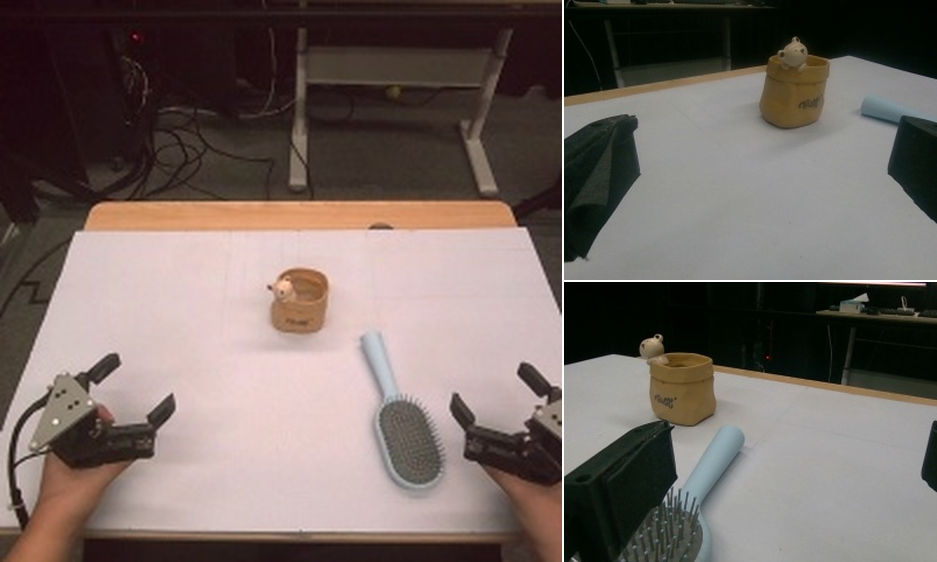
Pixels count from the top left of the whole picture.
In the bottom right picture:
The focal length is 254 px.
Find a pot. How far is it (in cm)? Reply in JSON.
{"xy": [682, 389], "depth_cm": 29.5}
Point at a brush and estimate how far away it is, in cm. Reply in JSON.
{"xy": [706, 475], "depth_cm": 20.9}
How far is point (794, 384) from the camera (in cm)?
51.4
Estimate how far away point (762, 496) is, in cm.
21.4
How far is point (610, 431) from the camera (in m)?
0.301
